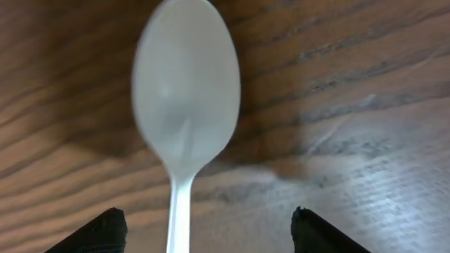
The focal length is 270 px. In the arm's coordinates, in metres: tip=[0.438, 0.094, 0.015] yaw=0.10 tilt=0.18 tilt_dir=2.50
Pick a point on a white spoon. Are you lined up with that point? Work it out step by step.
White spoon: pixel (185, 83)
Where the gripper would land: (210, 186)
Error right in the image ≈ -0.008 m
Error up in the image ≈ 0.046 m
Image right, in the arm's axes = (cos(yaw), sin(yaw)) = (cos(0.10), sin(0.10)) = (0.995, 0.100)
Image up, in the arm's axes = (-sin(yaw), cos(yaw)) = (-0.100, 0.995)
Move = error right × image right + error up × image up = -0.008 × (0.995, 0.100) + 0.046 × (-0.100, 0.995) = (-0.013, 0.045) m
Goal = tip + move = (0.438, 0.094) + (-0.013, 0.045) = (0.425, 0.139) m
Distance to move = √((-0.013)² + 0.045²) = 0.047 m
Lined up (within 0.02 m)? 0.047 ≥ 0.02, so no
